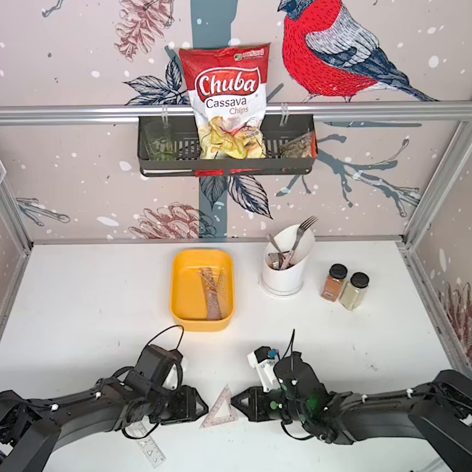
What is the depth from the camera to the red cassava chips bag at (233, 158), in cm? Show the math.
Opposite edges: (202, 159), (264, 157)
Physical size ≈ 13.8 cm
Apparent size = sqrt((264 - 202)^2 + (159 - 157)^2) = 62 px
Focal length ≈ 400 px
Depth = focal length * physical size / apparent size = 400 * 13.8 / 62 = 89.0 cm
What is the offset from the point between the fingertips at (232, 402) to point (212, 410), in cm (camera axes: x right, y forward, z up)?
-4.4, 0.8, -2.1
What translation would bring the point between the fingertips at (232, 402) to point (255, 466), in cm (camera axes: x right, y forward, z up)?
4.1, -6.2, -11.2
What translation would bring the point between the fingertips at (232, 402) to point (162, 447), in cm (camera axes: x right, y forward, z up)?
-14.9, -4.4, -8.1
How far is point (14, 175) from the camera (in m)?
1.107
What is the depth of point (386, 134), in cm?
105.1
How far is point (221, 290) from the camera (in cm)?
110.2
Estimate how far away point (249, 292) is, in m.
1.097
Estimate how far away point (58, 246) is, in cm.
126.1
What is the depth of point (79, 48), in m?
0.864
